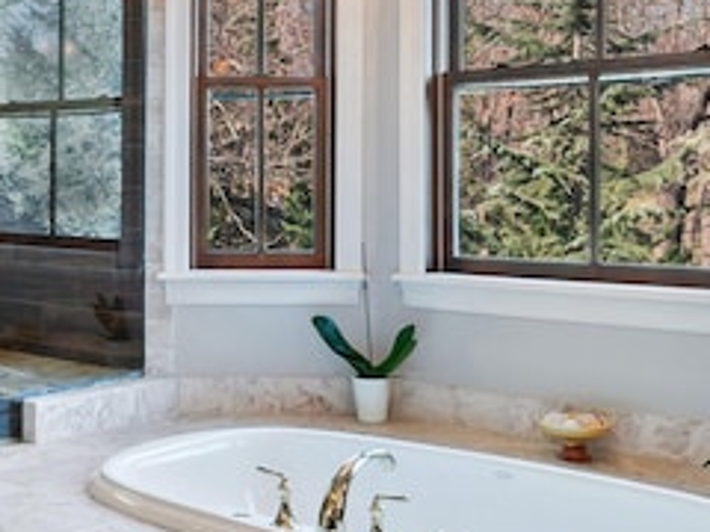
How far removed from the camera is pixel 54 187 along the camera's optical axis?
414cm

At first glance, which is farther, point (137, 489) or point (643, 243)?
point (643, 243)

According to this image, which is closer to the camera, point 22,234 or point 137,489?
point 137,489

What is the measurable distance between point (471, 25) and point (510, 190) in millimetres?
598

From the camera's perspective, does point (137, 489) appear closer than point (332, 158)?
Yes

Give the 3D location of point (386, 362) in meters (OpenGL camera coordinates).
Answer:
(0.09, -0.33, -3.89)

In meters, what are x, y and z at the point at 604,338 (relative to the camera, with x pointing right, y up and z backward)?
(0.77, -0.22, -3.62)

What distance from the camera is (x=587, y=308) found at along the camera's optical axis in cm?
362

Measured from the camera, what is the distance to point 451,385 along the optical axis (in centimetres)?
393

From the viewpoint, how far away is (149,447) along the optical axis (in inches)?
130

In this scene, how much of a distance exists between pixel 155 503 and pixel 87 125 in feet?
5.87

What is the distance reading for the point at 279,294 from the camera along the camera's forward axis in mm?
3958

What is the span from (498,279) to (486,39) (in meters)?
0.83

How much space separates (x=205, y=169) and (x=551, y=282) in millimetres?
1273

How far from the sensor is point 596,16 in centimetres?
362

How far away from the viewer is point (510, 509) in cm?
327

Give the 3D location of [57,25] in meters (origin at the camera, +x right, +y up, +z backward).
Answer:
(-1.17, 0.95, -4.09)

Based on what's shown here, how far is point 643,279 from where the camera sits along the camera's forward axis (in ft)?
11.7

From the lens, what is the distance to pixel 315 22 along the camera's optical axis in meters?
3.98

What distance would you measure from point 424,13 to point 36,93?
1550 mm

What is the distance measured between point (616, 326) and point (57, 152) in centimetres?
214
